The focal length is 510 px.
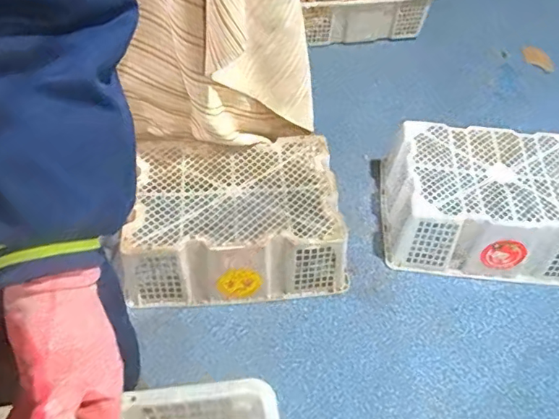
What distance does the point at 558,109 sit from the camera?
4.911ft

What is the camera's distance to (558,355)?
101.0cm

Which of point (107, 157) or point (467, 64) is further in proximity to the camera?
point (467, 64)

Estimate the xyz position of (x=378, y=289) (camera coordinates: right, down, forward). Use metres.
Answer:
(0.212, 0.171, 1.091)

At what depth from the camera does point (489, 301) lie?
1.07 metres

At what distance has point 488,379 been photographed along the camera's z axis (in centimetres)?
96.9

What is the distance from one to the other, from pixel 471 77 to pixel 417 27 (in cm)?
23.9

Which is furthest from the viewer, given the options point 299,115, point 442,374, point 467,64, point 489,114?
point 467,64

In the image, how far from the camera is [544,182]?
3.563 feet

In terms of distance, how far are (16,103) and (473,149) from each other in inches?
40.66

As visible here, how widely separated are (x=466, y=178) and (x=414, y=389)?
0.46 m

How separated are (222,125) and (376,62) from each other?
0.76 meters

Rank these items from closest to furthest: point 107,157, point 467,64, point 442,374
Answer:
point 107,157, point 442,374, point 467,64

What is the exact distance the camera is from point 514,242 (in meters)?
1.03

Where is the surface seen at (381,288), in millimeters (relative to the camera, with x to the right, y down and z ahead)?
(218, 169, 1092)

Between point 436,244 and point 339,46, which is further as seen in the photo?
point 339,46

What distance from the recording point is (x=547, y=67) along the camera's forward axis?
1567 millimetres

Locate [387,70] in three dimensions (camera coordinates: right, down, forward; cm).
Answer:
(35.1, -44.9, 164.6)

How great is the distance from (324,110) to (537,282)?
718mm

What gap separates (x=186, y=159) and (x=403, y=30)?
945 millimetres

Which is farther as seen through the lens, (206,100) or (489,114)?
(489,114)

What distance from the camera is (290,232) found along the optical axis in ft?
3.24

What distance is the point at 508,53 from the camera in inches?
65.69
